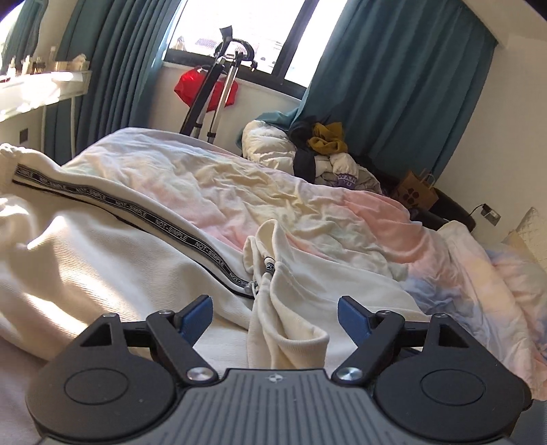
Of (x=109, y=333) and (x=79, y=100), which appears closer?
(x=109, y=333)

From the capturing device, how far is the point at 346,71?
4.441 feet

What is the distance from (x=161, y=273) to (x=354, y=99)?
1.735 meters

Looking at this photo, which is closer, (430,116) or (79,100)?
(79,100)

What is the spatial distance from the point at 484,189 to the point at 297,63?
65.55 inches

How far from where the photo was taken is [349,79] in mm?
1393

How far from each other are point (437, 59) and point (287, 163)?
5.086 ft

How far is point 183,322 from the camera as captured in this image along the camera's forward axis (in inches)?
3.93

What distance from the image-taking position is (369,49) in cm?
129.4

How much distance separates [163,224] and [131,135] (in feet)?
1.440

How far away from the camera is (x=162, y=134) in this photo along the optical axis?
0.603 m

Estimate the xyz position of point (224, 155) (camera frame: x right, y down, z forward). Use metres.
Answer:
(-0.145, -0.225, 0.666)

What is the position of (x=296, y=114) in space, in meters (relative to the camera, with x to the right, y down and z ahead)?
(0.122, -0.757, 1.442)

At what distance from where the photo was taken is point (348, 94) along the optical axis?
4.830ft

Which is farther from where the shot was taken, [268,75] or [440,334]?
[268,75]

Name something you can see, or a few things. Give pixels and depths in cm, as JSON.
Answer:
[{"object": "metal stand", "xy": [229, 85], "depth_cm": 120.8}, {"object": "brown paper bag", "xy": [419, 193], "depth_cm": 162.2}, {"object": "cream hooded jacket", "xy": [103, 260], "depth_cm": 19.6}]

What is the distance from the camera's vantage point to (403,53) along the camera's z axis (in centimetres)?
129.2

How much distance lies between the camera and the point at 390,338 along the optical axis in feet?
0.255
